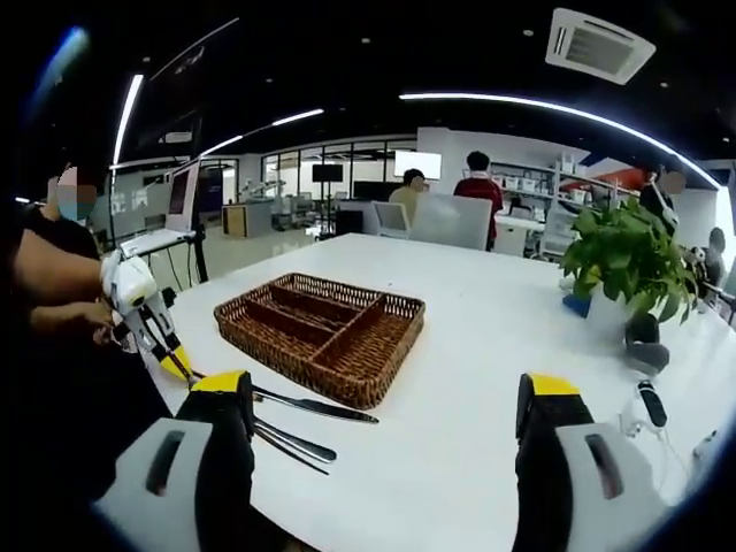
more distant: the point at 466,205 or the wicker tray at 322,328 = point at 466,205
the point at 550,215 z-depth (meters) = 2.008
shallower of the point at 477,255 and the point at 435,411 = point at 435,411
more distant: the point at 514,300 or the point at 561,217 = point at 561,217
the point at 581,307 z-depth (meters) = 0.495
